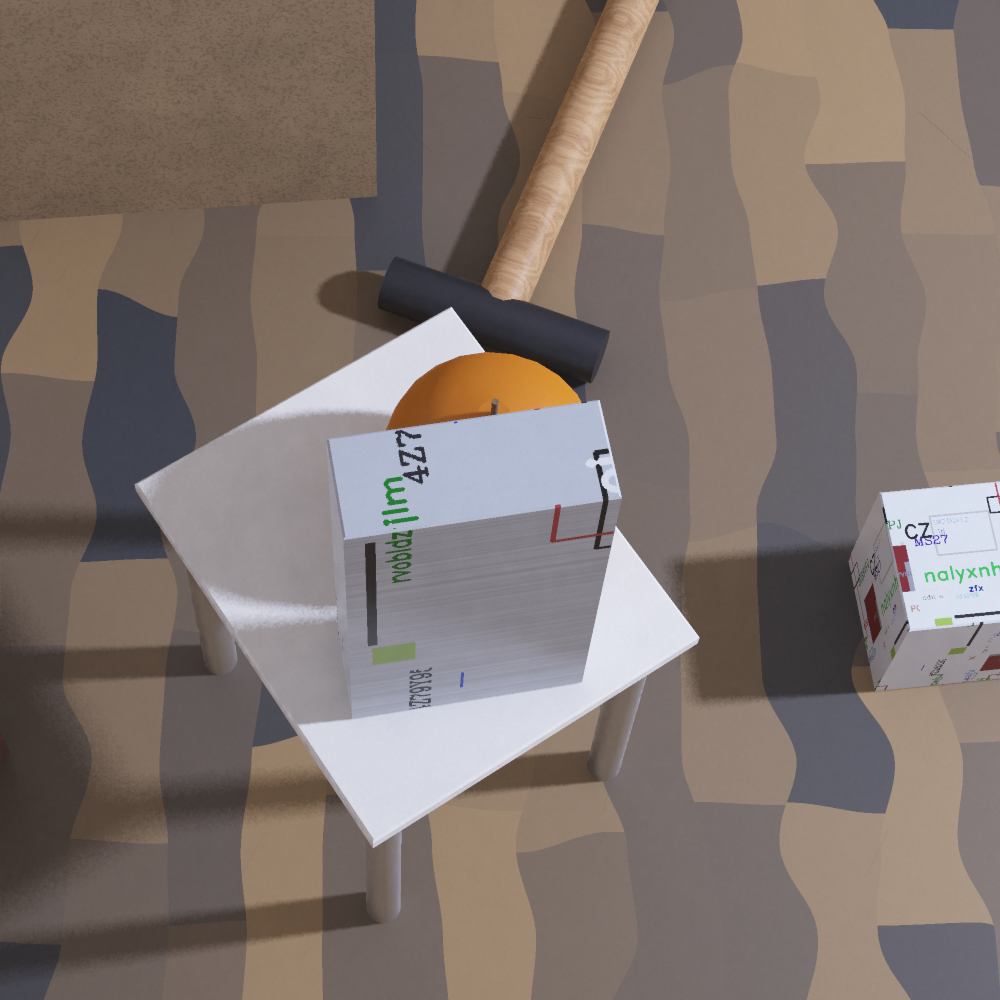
Of the hammer near [537, 222] and the box near [470, 554], the one sitting further away is the hammer.
From the viewpoint of this photo, the spot at [474, 626] is 77.0 centimeters away.
The picture puts the spot at [67, 95] at a depth of 102.9 centimeters.
